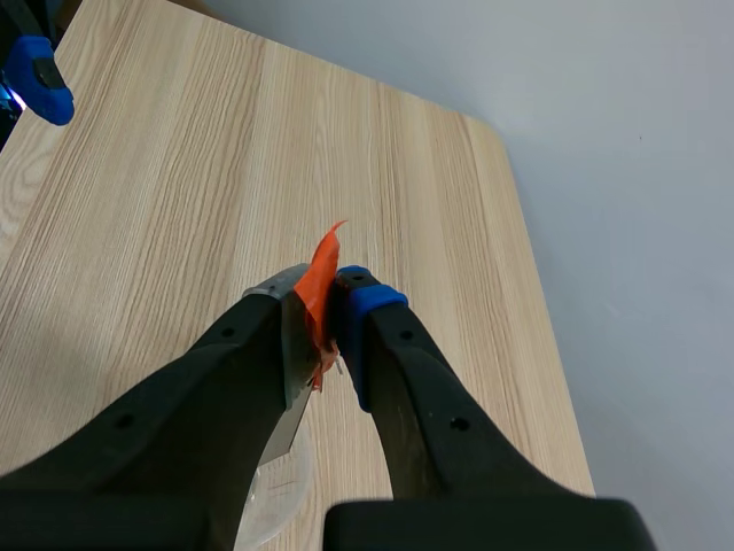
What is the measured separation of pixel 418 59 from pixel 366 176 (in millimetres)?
309

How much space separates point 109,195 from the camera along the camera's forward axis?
403 millimetres

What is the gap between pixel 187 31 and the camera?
1.812 ft

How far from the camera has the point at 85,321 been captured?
345 mm

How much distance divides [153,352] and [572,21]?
660 mm

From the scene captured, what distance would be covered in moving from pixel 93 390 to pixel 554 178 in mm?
709

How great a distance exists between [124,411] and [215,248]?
1.246 ft

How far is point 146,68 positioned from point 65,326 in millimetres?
311

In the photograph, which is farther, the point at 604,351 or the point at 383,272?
the point at 604,351

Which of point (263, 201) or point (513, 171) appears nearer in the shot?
point (263, 201)

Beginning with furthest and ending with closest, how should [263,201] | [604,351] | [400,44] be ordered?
[604,351] → [400,44] → [263,201]

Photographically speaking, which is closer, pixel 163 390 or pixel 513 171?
pixel 163 390

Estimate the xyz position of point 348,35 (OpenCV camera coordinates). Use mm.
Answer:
(-45, -411, 772)

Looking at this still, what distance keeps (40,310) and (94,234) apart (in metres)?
0.077

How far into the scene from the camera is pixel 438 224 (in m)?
0.578

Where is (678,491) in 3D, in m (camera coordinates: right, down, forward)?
(0.699, 0.504, 1.018)

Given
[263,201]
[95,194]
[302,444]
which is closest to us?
[302,444]

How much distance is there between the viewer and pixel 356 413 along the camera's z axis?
406 mm

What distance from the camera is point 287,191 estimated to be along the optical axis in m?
0.496

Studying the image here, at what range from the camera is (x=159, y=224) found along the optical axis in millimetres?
412

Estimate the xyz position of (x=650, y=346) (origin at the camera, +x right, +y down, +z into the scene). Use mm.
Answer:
(521, 138, 838)

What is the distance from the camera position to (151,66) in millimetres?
500

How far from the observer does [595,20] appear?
0.598 metres
